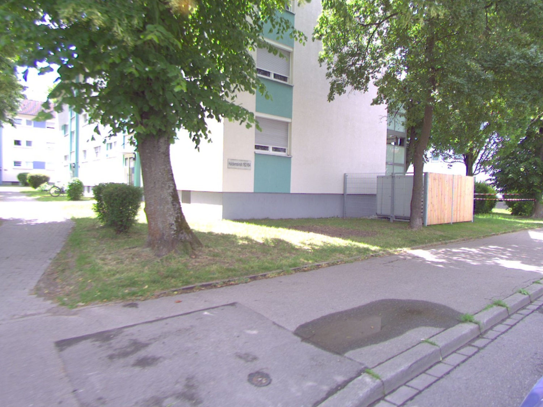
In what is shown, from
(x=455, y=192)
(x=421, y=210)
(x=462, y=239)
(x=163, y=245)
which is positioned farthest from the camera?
(x=455, y=192)

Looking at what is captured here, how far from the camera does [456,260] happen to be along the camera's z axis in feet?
25.0

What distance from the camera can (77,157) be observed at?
92.1 feet

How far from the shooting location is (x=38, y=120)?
507 centimetres

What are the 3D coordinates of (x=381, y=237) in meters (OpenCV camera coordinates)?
(2.98, 0.90, 9.80)

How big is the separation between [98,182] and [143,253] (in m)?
4.28

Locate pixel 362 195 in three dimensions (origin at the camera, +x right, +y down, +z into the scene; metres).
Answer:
(4.26, -0.37, 16.96)

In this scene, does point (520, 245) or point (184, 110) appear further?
point (520, 245)

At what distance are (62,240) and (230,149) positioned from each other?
5765 mm

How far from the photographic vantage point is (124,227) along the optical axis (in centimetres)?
859

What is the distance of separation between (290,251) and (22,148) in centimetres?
5087

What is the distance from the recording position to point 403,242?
9216mm

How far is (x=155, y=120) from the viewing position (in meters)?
5.34

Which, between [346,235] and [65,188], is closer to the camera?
[346,235]

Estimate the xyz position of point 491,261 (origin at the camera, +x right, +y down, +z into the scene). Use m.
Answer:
(4.69, 1.18, 7.75)

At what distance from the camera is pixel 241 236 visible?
337 inches

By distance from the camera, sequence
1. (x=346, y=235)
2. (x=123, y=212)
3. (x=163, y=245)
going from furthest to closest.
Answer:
(x=346, y=235) > (x=123, y=212) > (x=163, y=245)

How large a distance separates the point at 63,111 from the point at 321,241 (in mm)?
6051

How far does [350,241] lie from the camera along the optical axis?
8.84 meters

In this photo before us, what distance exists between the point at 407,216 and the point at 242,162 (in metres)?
7.28

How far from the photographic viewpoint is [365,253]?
7.64m

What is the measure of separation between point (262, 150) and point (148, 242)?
7.37m

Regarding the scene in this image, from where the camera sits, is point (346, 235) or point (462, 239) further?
point (462, 239)
